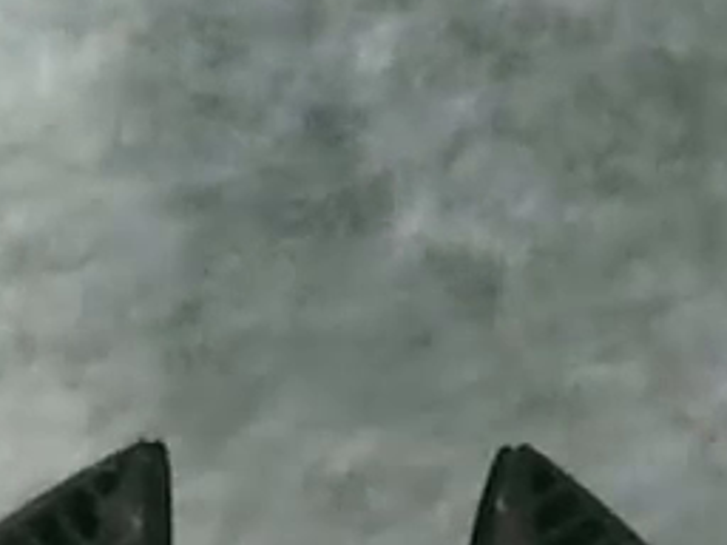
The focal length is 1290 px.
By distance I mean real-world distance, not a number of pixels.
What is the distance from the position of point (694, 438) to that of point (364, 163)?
0.148ft

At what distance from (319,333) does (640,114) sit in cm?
3.7

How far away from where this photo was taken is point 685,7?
12.3cm

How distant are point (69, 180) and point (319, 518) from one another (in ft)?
0.15

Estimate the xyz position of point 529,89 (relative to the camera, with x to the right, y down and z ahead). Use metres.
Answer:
(0.016, -0.017, 0.124)

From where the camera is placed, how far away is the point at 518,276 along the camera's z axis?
0.427ft

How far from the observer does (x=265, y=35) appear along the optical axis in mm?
121

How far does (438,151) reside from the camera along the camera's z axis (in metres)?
0.12

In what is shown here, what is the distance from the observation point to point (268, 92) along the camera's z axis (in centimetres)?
12.2

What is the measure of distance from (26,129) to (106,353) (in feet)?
0.08

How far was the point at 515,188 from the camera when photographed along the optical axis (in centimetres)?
12.7

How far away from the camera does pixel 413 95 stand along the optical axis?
0.12 metres

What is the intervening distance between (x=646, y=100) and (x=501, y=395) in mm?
33

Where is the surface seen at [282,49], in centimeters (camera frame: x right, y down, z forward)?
(-0.8, -2.1, 12.1)

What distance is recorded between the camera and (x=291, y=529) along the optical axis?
13.8 centimetres

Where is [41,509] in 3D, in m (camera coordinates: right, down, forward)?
(-0.028, 0.020, 0.109)

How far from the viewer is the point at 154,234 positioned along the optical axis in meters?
0.13

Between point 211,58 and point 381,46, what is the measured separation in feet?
0.05
